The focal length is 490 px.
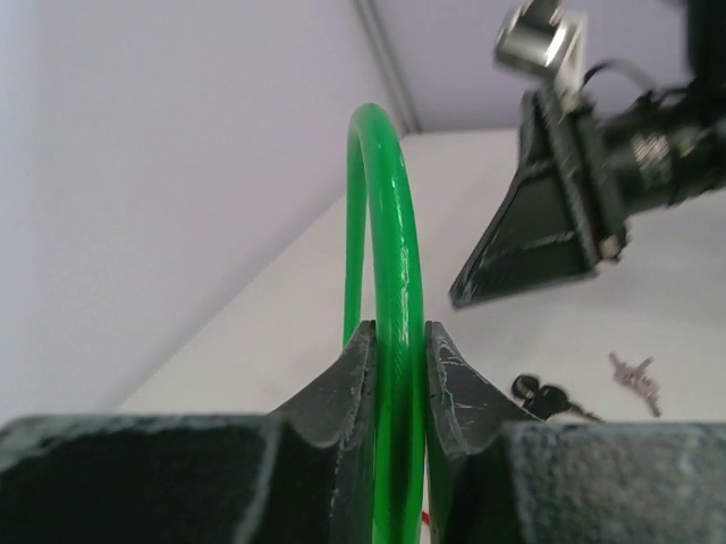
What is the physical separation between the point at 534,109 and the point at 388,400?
187 millimetres

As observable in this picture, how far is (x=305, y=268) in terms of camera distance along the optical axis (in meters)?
0.682

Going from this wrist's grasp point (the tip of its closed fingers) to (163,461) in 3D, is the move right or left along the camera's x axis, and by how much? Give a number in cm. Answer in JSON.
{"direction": "left", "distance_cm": 2.6}

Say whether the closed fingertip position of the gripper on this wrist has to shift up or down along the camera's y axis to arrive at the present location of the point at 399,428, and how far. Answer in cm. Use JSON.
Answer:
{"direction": "down", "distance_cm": 1.8}

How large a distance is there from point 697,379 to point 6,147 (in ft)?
2.162

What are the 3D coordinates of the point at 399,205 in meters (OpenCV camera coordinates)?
(0.010, -0.018, 0.129)

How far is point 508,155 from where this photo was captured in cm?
69.8

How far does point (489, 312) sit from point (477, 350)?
0.161ft

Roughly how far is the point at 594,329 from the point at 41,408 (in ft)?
1.924

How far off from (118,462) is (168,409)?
580 mm

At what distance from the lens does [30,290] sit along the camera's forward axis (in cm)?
54.8

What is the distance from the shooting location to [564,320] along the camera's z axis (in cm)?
42.6

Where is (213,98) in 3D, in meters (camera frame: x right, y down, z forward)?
(-0.195, -0.230, 0.665)

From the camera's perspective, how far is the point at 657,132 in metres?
0.243

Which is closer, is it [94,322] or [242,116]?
[94,322]

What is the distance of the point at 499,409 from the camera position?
8.0cm

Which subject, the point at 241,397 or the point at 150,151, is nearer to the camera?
the point at 241,397

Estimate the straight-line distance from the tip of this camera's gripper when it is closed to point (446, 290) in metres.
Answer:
0.382

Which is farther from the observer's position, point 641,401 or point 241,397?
point 241,397

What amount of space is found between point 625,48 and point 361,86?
0.421 m

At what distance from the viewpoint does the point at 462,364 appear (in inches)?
4.13

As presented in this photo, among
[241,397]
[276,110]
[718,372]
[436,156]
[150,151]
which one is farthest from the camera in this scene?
[436,156]

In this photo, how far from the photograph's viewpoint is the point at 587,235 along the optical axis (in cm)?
24.2

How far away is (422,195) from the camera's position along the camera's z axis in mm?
708

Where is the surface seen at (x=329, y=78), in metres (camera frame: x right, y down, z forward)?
(-0.052, -0.313, 0.797)

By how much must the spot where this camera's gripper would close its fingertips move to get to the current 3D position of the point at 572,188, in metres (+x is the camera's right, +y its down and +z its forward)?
(0.094, -0.061, 0.090)

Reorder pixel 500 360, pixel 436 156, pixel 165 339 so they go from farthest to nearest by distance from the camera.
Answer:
1. pixel 436 156
2. pixel 165 339
3. pixel 500 360
